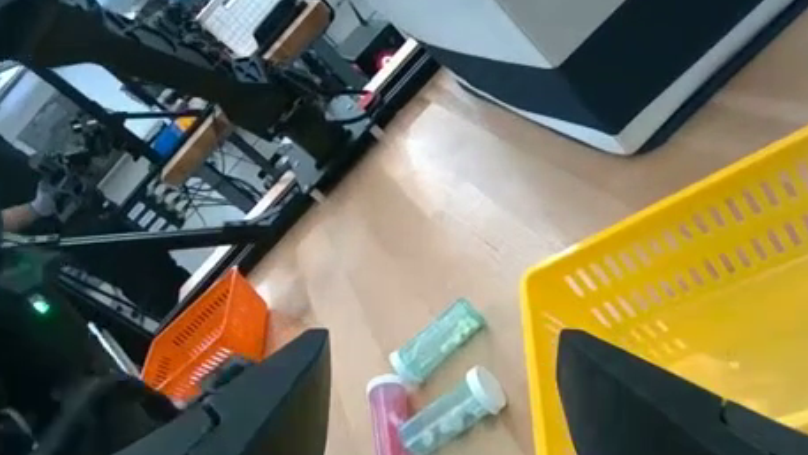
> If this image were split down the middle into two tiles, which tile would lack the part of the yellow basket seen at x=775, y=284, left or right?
left
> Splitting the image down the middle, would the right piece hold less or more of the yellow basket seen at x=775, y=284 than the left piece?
more
